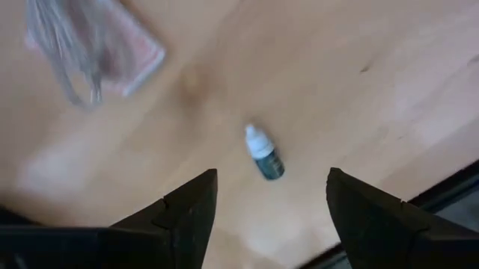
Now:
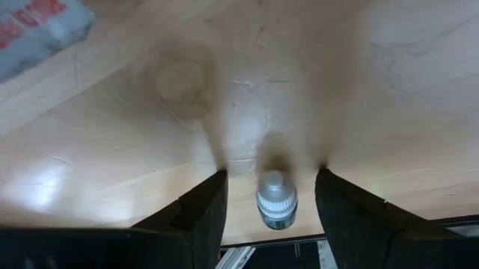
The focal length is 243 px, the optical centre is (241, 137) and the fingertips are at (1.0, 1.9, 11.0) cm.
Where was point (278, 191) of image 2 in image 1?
[250, 131]
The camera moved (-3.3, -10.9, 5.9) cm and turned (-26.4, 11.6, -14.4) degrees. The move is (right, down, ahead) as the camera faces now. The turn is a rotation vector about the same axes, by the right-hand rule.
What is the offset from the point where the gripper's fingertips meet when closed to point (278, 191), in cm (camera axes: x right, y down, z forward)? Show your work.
Match in image 1: (250, 131)
Lens distortion: small
With the camera's turn undone = (250, 131) rotated by (26.4, -11.6, 14.4) degrees = (215, 5)
Parallax in y = 5 - 191 = -186 px
Pixels from centre = 5 - 137 = -132 px
Depth = (focal length × move down - pixels from centre × move ahead) / parallax = (243 × (-10.9) - (-132) × 5.9) / (-186) = (-2648.7 - (-778.8)) / (-186) = -1869.9 / (-186) = 10.1 cm
Right of the camera = (x - centre x) × depth / focal length = (278 - 241) × 10.1 / 243 = 1.5 cm
Down from the camera = (y - centre y) × depth / focal length = (191 - 137) × 10.1 / 243 = 2.2 cm
Offset = (right, down, depth) - fingertips = (1.5, 2.2, 10.1) - (1.0, 1.9, 11.0) = (0.5, 0.3, -0.9) cm
If I closed now, would that point be between the fingertips? yes
